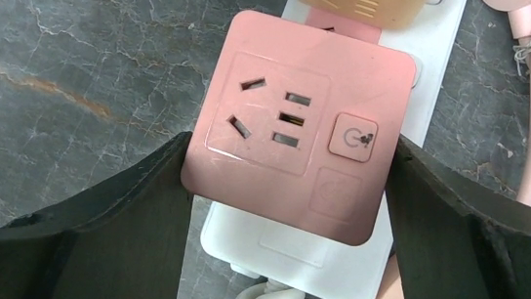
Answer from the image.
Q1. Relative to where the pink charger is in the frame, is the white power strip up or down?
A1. down

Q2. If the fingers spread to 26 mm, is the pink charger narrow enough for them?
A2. No

